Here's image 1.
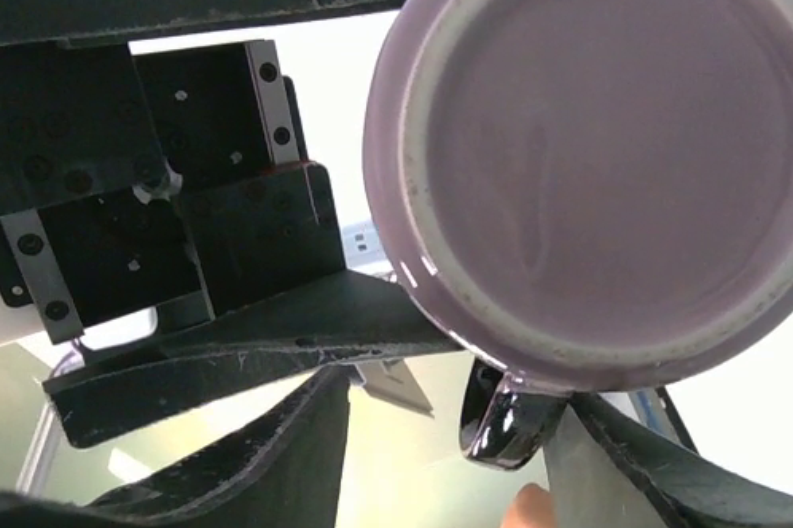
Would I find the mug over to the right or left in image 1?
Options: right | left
right
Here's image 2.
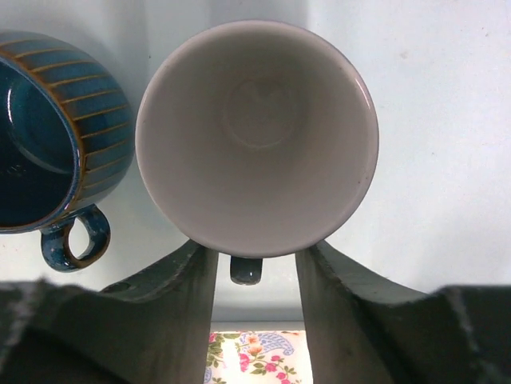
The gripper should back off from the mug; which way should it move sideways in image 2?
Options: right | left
right
